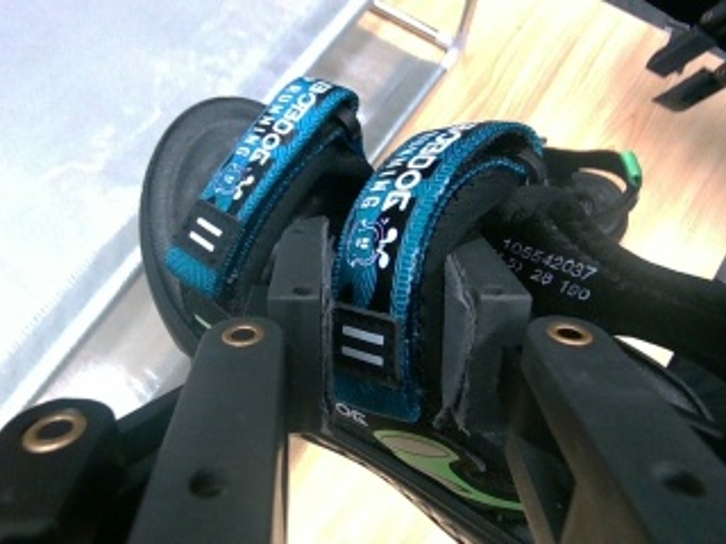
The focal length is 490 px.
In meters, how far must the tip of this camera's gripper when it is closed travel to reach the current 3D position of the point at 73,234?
0.16

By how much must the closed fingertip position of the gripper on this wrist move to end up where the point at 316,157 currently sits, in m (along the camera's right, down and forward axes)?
(-0.016, -0.029, 0.004)

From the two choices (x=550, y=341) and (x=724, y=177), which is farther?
(x=724, y=177)

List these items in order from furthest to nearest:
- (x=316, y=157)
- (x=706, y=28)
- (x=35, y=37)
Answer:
(x=706, y=28), (x=35, y=37), (x=316, y=157)

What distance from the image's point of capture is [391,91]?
44.7 centimetres

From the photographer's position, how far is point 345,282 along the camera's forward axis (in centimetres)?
9.7

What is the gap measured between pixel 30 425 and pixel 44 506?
1.6 centimetres

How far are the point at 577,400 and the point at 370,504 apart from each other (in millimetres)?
321

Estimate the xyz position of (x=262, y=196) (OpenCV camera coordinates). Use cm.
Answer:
(-2.2, -1.6, 10.5)

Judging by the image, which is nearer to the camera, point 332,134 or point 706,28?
point 332,134

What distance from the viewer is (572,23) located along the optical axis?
1.564ft

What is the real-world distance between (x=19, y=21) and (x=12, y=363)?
177 mm

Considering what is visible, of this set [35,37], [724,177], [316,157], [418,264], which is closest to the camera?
[418,264]

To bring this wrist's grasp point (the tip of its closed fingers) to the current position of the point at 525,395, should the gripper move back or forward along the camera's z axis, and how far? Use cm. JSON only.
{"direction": "back", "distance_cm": 3.4}

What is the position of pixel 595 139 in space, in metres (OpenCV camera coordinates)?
(0.204, -0.117, 0.439)

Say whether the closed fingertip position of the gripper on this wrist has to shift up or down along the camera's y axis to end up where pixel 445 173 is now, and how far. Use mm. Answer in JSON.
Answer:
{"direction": "up", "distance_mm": 21}

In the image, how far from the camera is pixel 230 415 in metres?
0.06

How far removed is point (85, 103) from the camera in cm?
22.9

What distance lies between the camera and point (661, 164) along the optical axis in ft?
1.42

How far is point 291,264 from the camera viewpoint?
0.304 feet

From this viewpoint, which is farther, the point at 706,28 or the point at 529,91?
the point at 529,91

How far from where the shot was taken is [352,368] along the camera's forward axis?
9.7 cm

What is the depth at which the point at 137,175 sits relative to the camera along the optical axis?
21.5 centimetres

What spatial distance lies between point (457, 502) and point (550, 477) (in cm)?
4.3

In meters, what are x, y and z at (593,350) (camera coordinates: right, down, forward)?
(0.034, 0.012, 0.074)
